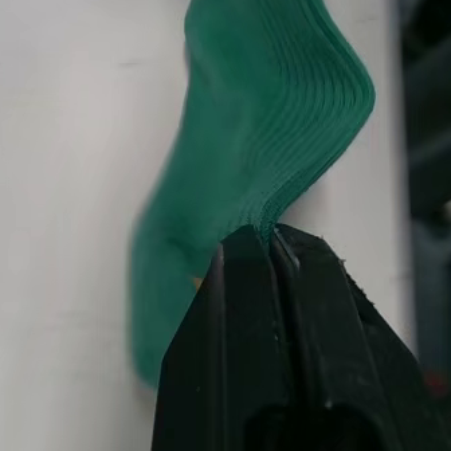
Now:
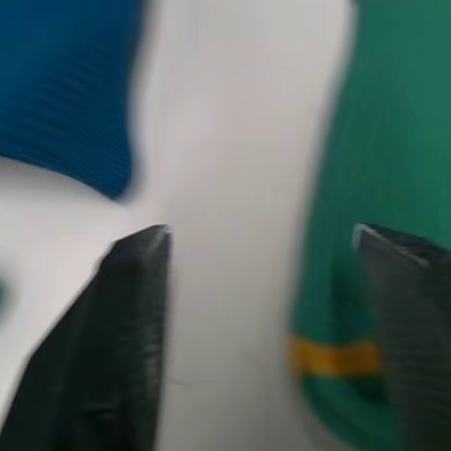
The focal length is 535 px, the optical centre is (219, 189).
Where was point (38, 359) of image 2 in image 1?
on the gripper
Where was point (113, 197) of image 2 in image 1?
out of view
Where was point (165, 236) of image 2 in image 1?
on the gripper
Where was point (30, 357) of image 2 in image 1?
on the gripper
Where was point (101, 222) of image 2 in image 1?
out of view
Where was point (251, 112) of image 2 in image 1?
out of view
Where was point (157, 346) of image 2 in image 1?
on the gripper
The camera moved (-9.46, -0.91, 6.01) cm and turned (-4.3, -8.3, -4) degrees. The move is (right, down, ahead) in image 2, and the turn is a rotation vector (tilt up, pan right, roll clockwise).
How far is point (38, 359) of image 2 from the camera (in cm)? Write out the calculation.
Match in image 1: it moves with the camera, so can't triangulate
Depth ≈ 6.4 cm
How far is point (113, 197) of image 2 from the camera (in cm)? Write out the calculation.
Match in image 1: out of view, so can't triangulate
Depth ≈ 14.3 cm
